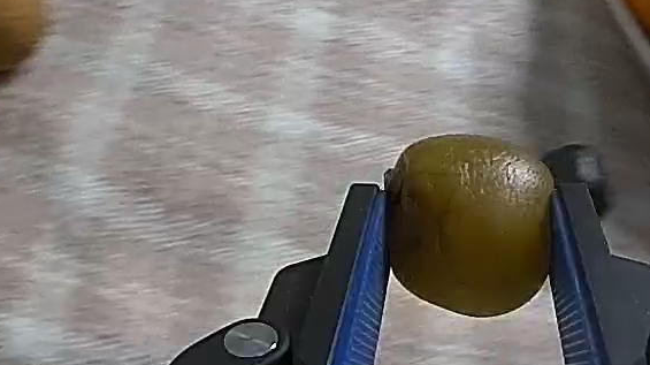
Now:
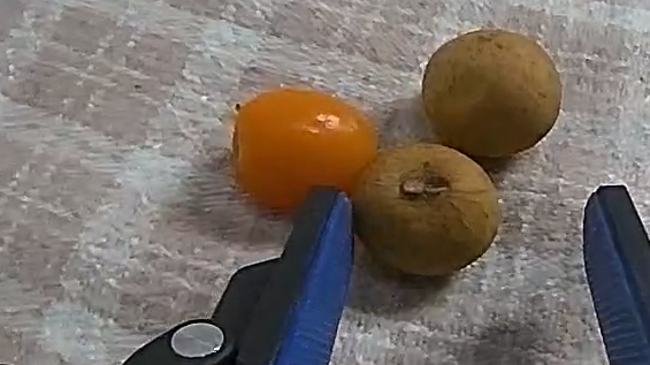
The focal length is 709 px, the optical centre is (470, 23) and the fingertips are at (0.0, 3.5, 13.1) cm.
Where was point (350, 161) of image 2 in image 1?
out of view
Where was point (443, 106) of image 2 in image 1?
out of view
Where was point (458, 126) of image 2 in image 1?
out of view
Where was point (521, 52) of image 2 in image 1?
out of view
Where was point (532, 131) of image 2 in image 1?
[12, 49]
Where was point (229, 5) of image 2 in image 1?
out of view
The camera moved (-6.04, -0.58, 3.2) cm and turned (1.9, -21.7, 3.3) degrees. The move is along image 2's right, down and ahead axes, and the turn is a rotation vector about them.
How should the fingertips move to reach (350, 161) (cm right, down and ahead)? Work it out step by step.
Same point in image 1: out of view, so can't triangulate
Estimated depth ≈ 12.9 cm
Right of the camera = (x - centre x) · depth / focal length = (350 - 470) · 12.9 / 709 = -2.2 cm
Down from the camera = (y - centre y) · depth / focal length = (161 - 23) · 12.9 / 709 = 2.5 cm
From the fingertips = (right, down, depth) - fingertips = (-2.2, 2.5, 12.9) - (0.0, 3.5, 13.1) = (-2.2, -1.0, -0.2) cm
Would the fingertips close on that exact spot? maybe
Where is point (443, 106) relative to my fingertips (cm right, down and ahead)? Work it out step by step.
Same point in image 1: out of view, so can't triangulate
Estimated depth ≈ 14.3 cm
Right of the camera = (x - centre x) · depth / focal length = (443 - 470) · 14.3 / 709 = -0.5 cm
Down from the camera = (y - centre y) · depth / focal length = (106 - 23) · 14.3 / 709 = 1.7 cm
From the fingertips = (right, down, depth) - fingertips = (-0.5, 1.7, 14.3) - (0.0, 3.5, 13.1) = (-0.5, -1.8, 1.2) cm
Would the fingertips close on that exact spot? no
